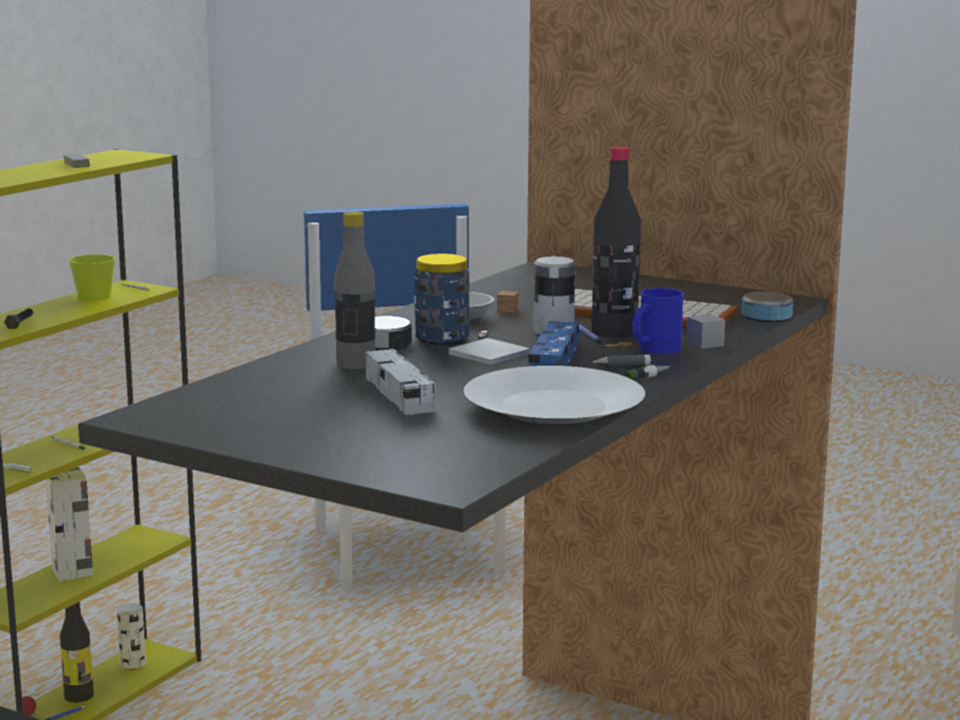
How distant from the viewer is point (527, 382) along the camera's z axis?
228.4cm

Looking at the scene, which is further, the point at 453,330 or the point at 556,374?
the point at 453,330

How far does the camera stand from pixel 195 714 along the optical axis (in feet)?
10.562

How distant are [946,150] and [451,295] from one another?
133.43 inches

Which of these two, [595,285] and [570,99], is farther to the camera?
[570,99]

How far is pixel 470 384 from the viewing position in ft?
7.311

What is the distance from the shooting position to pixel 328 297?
13.168 ft

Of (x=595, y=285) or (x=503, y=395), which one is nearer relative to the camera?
(x=503, y=395)

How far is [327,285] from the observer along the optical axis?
13.139 feet

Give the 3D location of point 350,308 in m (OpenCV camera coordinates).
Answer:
(-0.192, -0.076, 2.363)

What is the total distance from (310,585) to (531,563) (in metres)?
0.750

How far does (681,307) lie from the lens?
2475 mm

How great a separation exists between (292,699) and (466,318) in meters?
1.133

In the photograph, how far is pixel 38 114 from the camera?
19.986 feet

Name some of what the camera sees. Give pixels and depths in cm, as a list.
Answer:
- jar (441, 299): 249.7 cm
- cube (705, 331): 250.1 cm

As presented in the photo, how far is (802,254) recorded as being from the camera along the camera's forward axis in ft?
9.325

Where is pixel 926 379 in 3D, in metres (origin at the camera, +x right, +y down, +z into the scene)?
(1.560, 0.068, 5.563)

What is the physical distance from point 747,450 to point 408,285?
132.1 centimetres
